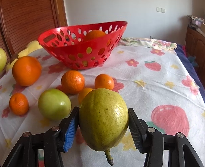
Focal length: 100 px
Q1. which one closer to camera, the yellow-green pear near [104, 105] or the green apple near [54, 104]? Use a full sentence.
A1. The nearer to the camera, of the yellow-green pear near [104, 105] and the green apple near [54, 104], is the yellow-green pear.

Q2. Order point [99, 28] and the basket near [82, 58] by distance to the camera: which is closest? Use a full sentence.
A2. From the camera's viewpoint, the closer of point [99, 28] and the basket near [82, 58] is the basket near [82, 58].

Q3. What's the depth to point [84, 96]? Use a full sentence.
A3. By my estimate, point [84, 96] is 15.7 centimetres from the camera.

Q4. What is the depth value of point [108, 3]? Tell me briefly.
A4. Point [108, 3] is at a depth of 151.2 centimetres.

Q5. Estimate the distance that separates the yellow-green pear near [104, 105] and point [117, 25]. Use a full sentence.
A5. The direct distance between the yellow-green pear near [104, 105] and point [117, 25] works out to 28.1 centimetres.

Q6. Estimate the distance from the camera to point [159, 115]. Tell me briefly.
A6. The camera depth at point [159, 115] is 14.7 centimetres.

